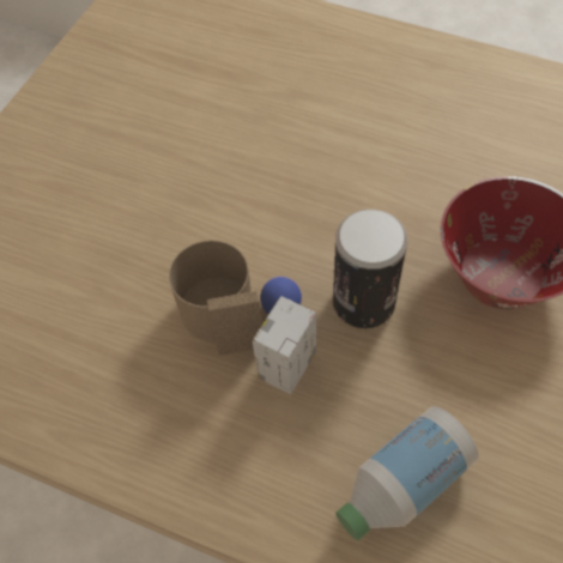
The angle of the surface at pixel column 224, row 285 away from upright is 90°.
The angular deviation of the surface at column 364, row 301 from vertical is 0°.
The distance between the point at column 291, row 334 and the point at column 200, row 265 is 15.1cm.
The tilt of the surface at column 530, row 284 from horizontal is 0°.
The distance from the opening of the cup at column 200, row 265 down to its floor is 6.6cm.
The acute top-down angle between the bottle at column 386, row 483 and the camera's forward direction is 54°.
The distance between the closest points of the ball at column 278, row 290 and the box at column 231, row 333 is 1.7cm.
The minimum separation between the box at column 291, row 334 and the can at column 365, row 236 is 4.4cm.
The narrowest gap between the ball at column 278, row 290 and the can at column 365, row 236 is 3.2cm.
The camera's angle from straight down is 32°.
